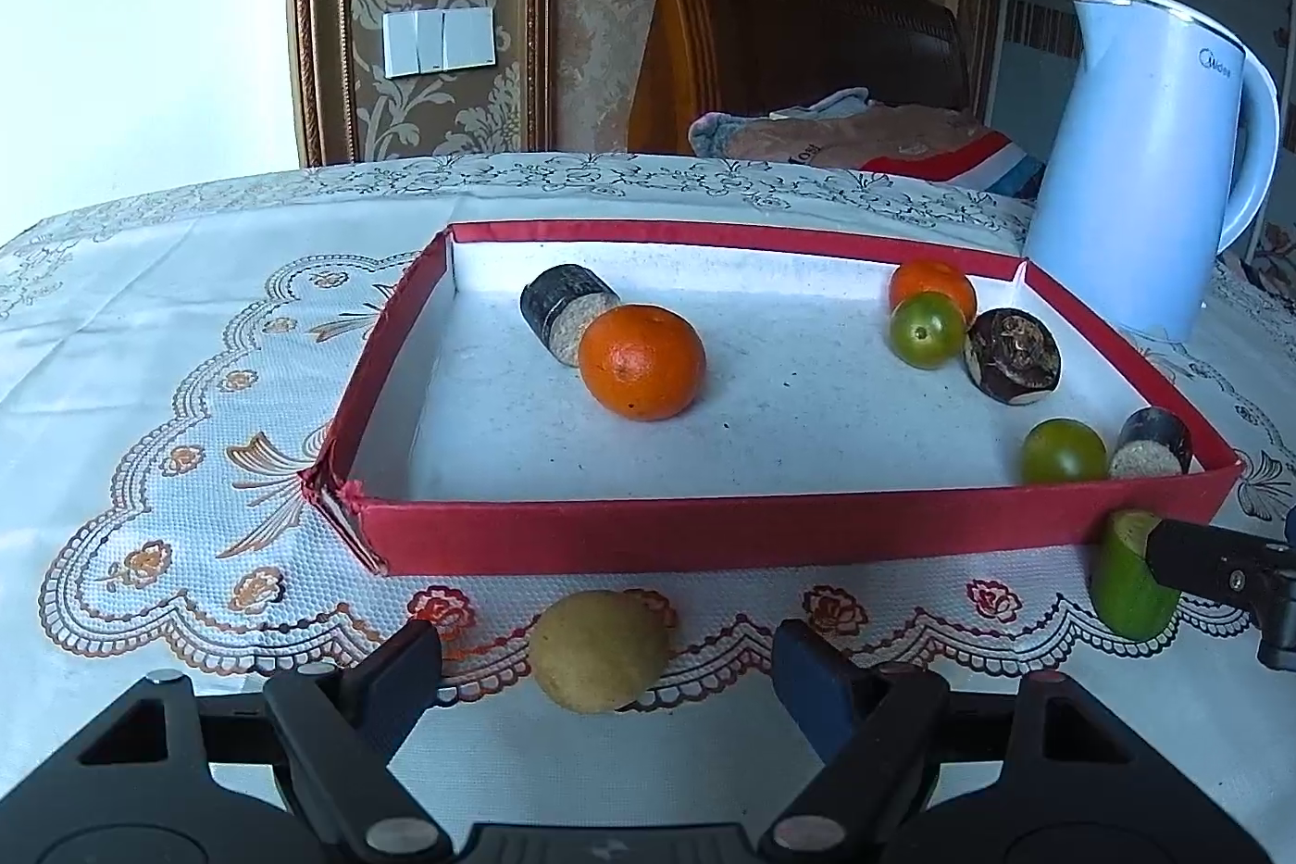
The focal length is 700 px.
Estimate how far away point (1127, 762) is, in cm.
6.2
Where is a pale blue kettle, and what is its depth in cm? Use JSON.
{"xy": [1141, 202], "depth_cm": 32.7}
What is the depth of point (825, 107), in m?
1.34
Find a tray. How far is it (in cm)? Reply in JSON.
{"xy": [467, 453], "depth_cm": 22.7}
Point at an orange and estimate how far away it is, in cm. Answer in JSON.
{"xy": [642, 360], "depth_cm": 22.5}
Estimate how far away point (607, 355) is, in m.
0.23
